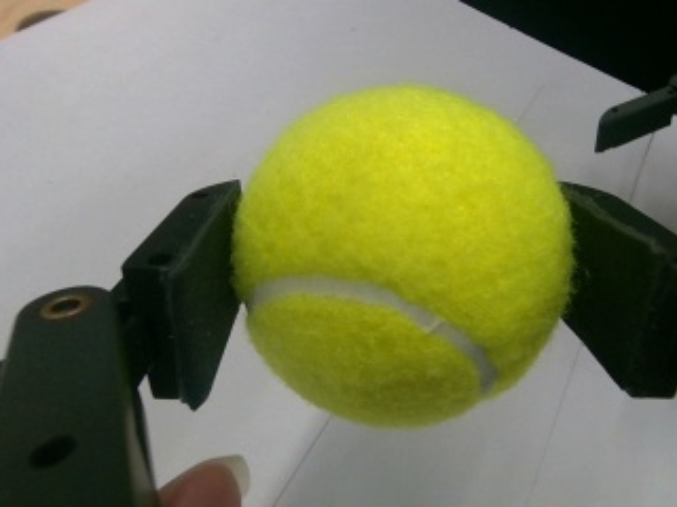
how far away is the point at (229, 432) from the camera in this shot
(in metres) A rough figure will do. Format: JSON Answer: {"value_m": 0.19}
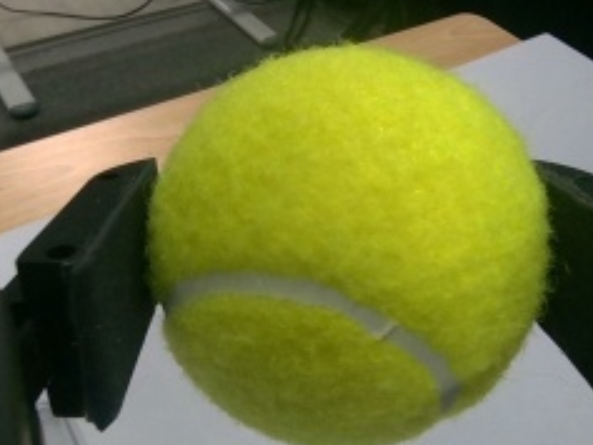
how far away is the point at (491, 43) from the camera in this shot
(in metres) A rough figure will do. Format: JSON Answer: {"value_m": 0.62}
